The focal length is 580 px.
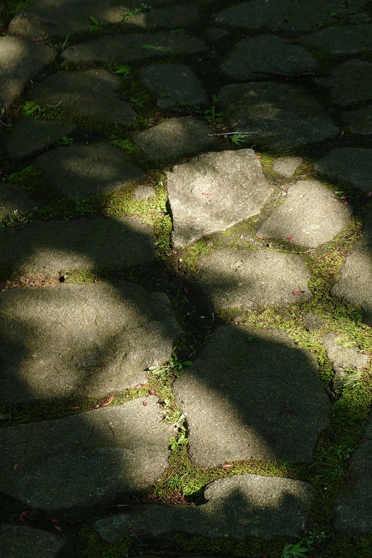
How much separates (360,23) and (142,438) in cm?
280

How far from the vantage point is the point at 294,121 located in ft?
9.27

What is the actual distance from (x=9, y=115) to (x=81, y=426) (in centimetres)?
191

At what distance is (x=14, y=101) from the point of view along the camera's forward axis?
10.2 ft

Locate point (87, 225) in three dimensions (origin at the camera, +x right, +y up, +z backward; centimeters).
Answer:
(-42, 23, -247)

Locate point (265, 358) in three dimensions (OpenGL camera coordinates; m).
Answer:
(0.26, -0.26, -1.93)

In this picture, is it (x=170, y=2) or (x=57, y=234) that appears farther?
(x=170, y=2)

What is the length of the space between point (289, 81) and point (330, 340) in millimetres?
1701

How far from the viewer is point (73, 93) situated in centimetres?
311

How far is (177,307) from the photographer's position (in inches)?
85.4

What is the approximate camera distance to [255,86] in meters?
3.08

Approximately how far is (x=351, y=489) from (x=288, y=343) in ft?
1.79

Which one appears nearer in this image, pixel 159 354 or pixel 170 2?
pixel 159 354

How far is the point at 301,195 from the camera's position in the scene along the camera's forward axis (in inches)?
97.5

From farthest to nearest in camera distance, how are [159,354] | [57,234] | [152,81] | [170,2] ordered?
[170,2] > [152,81] > [57,234] > [159,354]

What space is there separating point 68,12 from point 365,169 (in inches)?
89.0

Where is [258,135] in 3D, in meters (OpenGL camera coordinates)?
(0.35, 0.69, -2.81)

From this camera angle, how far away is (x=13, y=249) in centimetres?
238

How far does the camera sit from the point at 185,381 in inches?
75.5

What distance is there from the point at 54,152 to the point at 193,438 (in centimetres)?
164

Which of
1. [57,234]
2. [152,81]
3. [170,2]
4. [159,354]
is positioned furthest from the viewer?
[170,2]

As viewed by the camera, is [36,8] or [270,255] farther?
[36,8]

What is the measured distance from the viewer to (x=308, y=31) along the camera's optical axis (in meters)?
3.40
